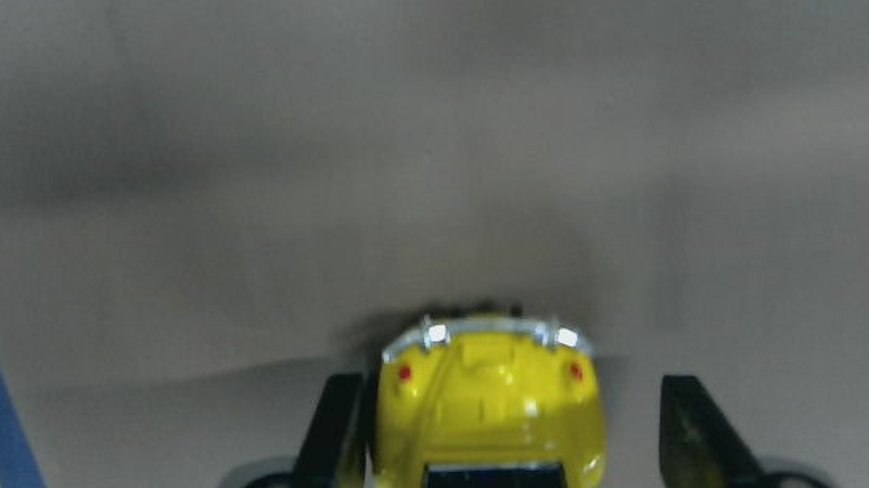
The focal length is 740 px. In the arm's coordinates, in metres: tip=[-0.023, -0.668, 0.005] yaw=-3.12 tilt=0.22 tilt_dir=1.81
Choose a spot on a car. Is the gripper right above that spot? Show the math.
Car: at (488, 420)
Where the gripper would land: (509, 412)
Error right in the image ~ -0.006 m
Error up in the image ~ 0.009 m
Image right, in the arm's axes = (cos(yaw), sin(yaw)) = (cos(-3.12), sin(-3.12)) = (-1.000, -0.022)
Image up, in the arm's axes = (-sin(yaw), cos(yaw)) = (0.022, -1.000)
Move = error right * image right + error up * image up = -0.006 * (-1.000, -0.022) + 0.009 * (0.022, -1.000) = (0.006, -0.009) m
Target = tip + move = (-0.023, -0.668) + (0.006, -0.009) = (-0.017, -0.677) m
Length of the move = sqrt(0.006**2 + (-0.009)**2) = 0.011 m
Lined up (within 0.02 m)? 0.011 < 0.02, so yes
